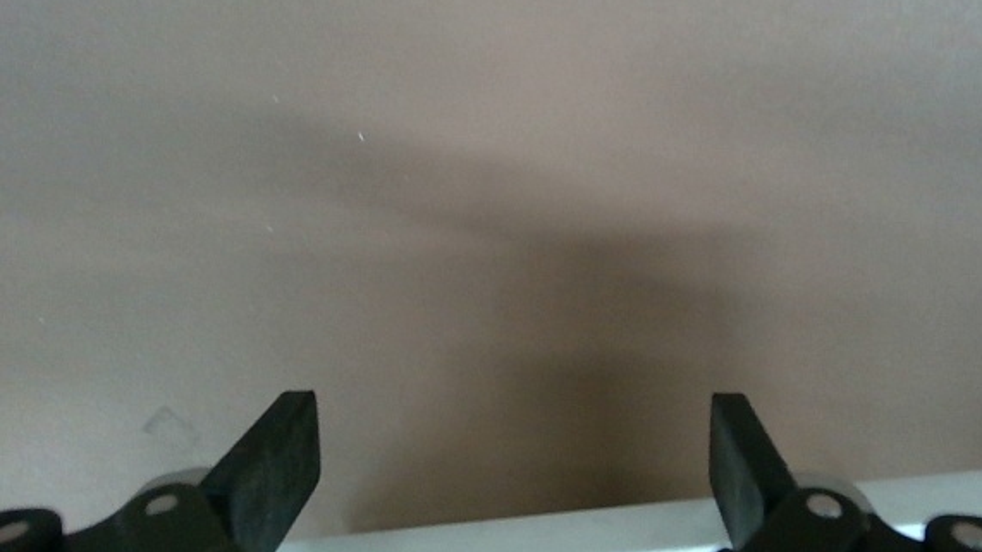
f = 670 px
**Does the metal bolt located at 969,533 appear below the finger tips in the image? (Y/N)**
Y

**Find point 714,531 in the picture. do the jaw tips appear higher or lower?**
higher

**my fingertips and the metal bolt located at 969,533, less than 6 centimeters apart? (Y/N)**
N

